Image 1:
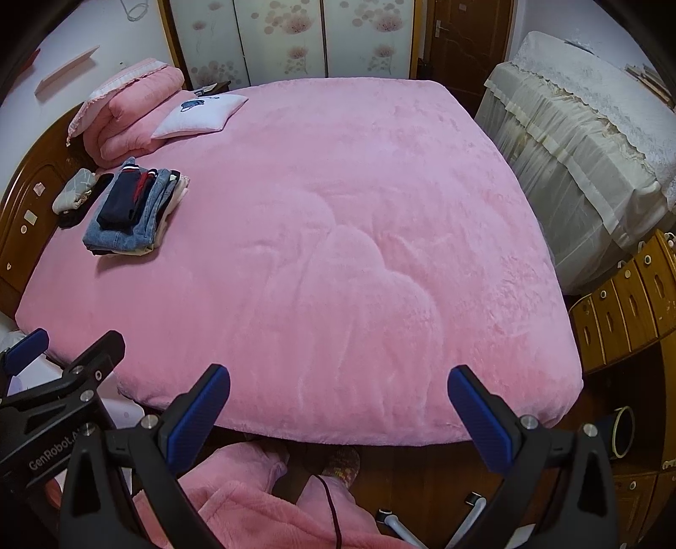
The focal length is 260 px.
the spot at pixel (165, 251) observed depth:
0.570 m.
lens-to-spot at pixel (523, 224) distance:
0.546 m.
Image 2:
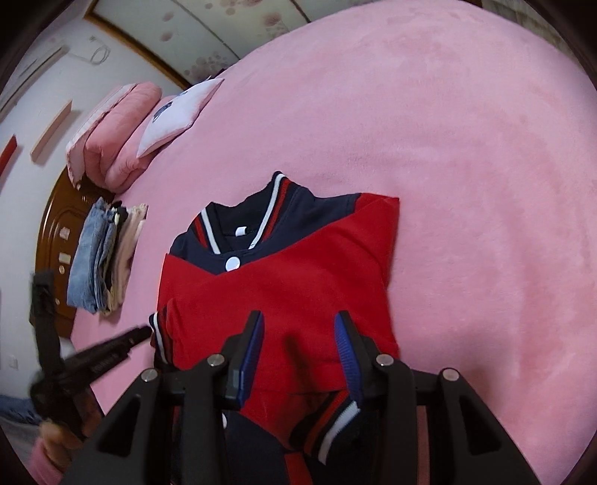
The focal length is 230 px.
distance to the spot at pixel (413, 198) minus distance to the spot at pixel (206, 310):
-0.057 m.
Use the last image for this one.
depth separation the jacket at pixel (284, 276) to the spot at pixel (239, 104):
0.295 m.
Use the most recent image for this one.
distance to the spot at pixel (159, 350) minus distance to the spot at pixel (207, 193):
-0.102 m.
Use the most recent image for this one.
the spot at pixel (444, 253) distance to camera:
0.127 m.
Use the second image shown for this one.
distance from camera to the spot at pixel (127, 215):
0.478 m.
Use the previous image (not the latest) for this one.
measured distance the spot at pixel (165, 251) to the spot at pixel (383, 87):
1.282 m.
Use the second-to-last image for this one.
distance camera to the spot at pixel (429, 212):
0.568 m.
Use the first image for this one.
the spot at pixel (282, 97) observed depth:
1.041 m.
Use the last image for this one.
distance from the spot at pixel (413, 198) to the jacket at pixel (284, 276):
0.115 m.
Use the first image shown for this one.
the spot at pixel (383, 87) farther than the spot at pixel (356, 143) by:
0.308 m.
